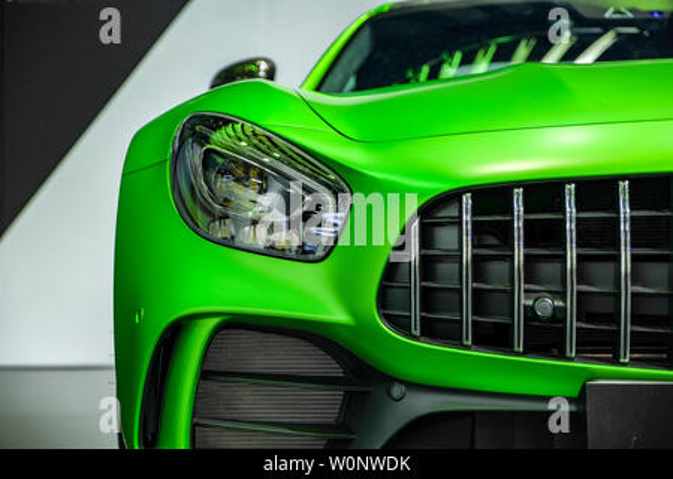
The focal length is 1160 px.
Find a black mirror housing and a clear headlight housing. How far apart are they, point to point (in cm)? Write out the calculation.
Black mirror housing: pixel (246, 71), depth ≈ 254.9 cm
Clear headlight housing: pixel (256, 189), depth ≈ 175.9 cm
Difference in the image plane ≈ 30.4 cm
Depth difference = 254.9 - 175.9 = 79.0 cm
Distance = √(difference in the image plane² + depth difference²) = √(30.4² + 79.0²) = 84.6 cm
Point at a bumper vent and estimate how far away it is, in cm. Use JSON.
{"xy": [269, 392], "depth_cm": 176.4}
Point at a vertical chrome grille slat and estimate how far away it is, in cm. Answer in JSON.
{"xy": [624, 273], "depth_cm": 164.4}
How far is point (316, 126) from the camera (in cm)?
178.8
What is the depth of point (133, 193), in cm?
185.4
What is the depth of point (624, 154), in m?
1.64
